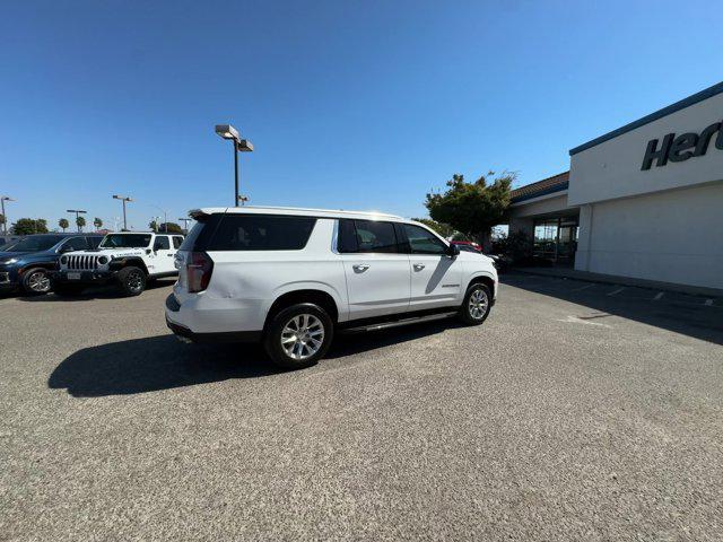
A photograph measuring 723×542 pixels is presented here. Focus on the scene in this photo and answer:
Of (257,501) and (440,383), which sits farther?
(440,383)

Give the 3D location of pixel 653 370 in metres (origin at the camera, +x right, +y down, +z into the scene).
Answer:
(3.61, 1.24, 4.20)

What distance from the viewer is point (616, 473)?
2.34 metres

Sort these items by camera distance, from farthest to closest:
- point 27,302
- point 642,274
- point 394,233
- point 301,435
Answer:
point 642,274
point 27,302
point 394,233
point 301,435

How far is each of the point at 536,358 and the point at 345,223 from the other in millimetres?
3135

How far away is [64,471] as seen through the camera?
2.30m

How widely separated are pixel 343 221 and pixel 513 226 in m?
23.6

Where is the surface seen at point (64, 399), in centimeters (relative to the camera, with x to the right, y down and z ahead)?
(-290, 125, 332)

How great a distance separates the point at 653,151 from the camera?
12.8 meters

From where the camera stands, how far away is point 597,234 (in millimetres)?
16203

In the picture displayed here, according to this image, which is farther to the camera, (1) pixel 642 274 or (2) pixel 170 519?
(1) pixel 642 274

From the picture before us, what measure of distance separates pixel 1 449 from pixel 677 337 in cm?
866

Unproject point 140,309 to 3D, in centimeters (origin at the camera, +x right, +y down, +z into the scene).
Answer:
(-490, 87, 754)

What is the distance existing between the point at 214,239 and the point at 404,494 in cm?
305

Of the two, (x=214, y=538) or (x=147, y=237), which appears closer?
(x=214, y=538)

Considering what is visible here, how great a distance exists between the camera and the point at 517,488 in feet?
7.19

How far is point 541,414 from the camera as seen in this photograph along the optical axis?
3.09m

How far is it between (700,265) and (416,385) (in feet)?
45.4

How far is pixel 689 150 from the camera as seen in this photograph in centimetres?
1151

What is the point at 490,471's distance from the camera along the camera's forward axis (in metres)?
2.34

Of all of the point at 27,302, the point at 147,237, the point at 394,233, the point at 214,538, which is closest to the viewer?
the point at 214,538

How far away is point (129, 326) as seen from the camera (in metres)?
6.05

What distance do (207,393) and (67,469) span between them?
1.25m
